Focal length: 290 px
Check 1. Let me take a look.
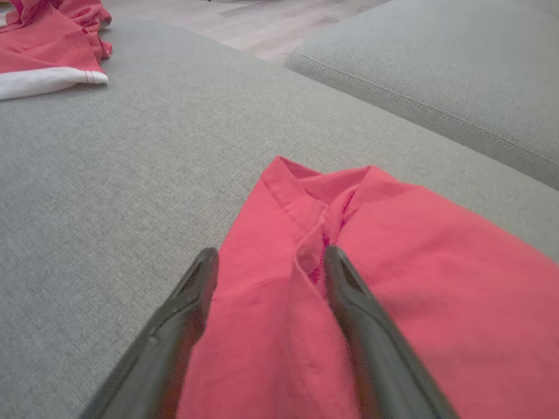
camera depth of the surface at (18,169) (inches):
8
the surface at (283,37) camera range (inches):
60
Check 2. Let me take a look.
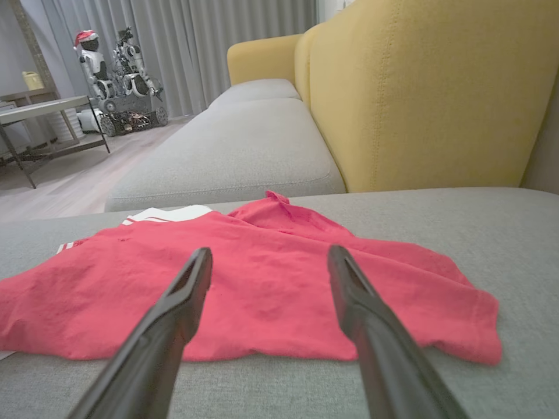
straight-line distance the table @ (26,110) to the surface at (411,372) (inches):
94
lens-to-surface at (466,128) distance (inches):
20
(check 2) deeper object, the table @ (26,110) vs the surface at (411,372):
table @ (26,110)
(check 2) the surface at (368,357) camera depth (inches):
3
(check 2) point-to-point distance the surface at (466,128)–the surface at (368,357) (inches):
21
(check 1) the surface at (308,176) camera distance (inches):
8
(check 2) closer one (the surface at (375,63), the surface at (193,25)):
surface at (375,63)
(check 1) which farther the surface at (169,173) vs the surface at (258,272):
surface at (169,173)
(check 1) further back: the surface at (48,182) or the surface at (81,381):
surface at (48,182)
